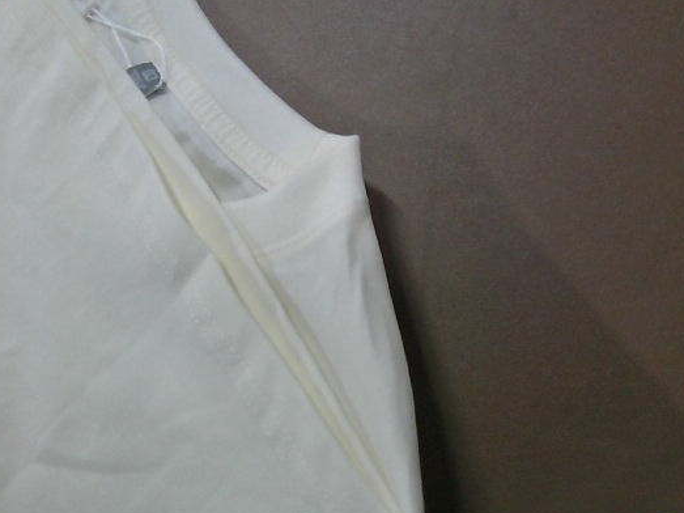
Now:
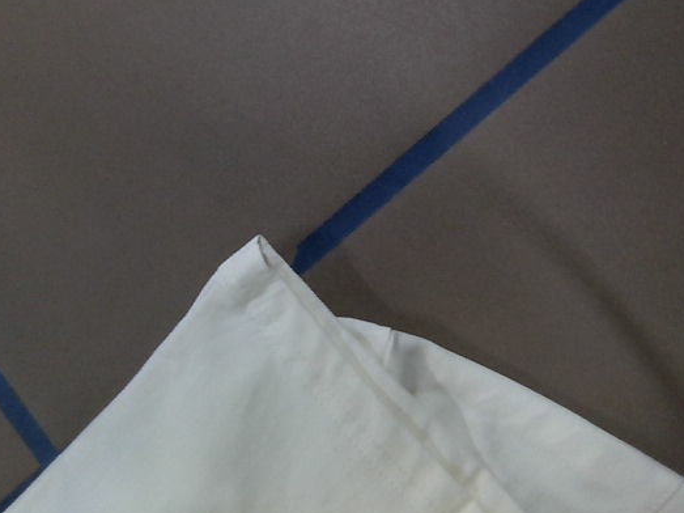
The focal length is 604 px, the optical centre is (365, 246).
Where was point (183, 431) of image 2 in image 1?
out of view
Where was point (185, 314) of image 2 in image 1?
out of view
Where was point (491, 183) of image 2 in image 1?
out of view
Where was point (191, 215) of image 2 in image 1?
out of view
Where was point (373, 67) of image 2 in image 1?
out of view
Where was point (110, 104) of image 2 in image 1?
out of view
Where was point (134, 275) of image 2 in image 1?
out of view
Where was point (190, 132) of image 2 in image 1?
out of view
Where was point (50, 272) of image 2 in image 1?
out of view
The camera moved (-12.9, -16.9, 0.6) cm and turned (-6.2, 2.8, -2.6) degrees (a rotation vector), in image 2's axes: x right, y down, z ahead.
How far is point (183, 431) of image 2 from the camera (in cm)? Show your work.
Match in image 1: out of view, so can't triangulate
Estimated depth ≈ 23.4 cm
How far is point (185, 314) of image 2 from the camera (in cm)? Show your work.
Match in image 1: out of view, so can't triangulate
Estimated depth ≈ 23.7 cm
